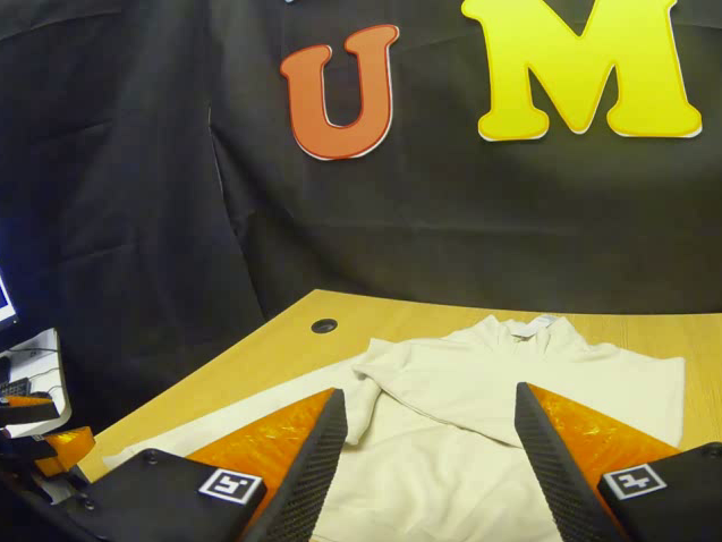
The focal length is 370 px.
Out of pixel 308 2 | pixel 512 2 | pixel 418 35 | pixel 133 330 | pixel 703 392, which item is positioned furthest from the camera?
pixel 133 330

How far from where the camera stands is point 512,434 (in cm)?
39.4

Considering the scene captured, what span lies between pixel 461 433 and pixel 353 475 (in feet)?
0.504

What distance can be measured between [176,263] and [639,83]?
1.179m

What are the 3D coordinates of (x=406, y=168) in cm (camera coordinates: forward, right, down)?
(69.4, 8.6, -23.0)

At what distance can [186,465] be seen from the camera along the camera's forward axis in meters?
0.086

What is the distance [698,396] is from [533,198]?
475 mm

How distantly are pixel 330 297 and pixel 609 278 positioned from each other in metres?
0.643

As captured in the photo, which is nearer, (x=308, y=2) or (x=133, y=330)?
(x=308, y=2)

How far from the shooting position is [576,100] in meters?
0.454

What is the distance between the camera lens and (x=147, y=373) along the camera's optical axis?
989mm

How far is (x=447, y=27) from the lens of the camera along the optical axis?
51.6cm

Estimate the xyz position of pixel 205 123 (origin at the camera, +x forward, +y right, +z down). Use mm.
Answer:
(919, -473, -462)

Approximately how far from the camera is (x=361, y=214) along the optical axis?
2.661 feet

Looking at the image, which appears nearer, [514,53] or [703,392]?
[703,392]

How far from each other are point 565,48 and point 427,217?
17.73 inches

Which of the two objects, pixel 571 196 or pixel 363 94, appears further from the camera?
pixel 363 94

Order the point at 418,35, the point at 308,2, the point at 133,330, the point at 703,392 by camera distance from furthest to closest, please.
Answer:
the point at 133,330 → the point at 308,2 → the point at 418,35 → the point at 703,392

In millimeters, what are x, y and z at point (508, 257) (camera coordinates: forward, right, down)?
(656, 279, -25)

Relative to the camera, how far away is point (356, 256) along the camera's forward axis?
0.873 metres

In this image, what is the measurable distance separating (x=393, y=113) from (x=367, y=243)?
1.085ft

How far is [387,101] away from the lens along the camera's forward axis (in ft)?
2.157

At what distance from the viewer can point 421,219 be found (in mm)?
726
